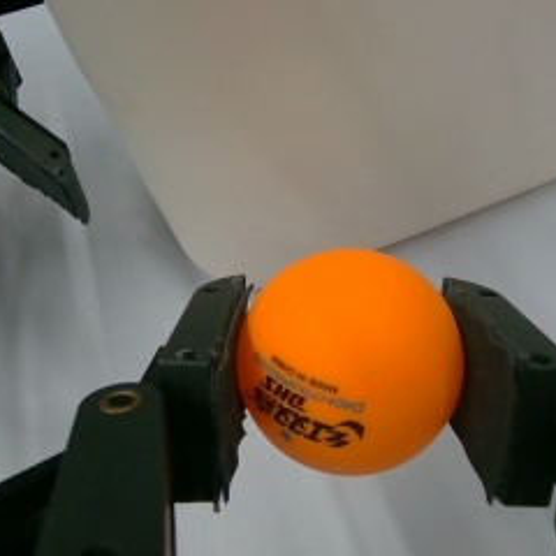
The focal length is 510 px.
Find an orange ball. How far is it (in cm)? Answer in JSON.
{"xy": [350, 357], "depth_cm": 6.4}
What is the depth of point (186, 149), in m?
0.133
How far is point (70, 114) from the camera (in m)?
0.280
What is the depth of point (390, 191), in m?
0.173
